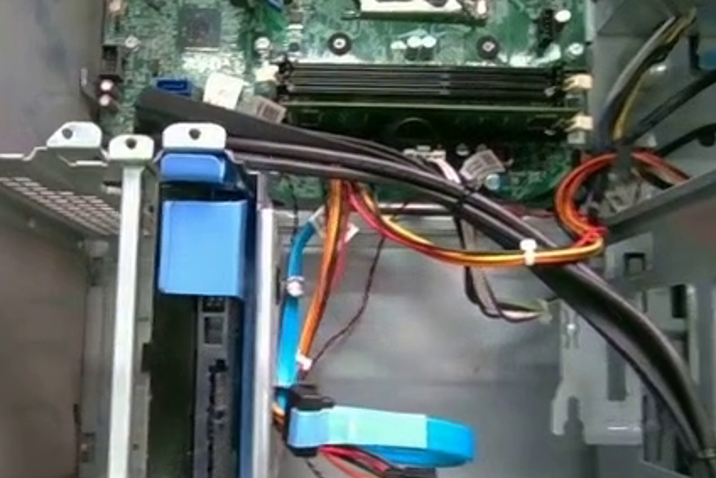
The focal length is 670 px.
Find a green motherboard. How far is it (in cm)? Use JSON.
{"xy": [409, 14], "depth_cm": 33.2}
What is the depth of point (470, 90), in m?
0.325
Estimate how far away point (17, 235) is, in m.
0.255
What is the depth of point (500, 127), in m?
0.313
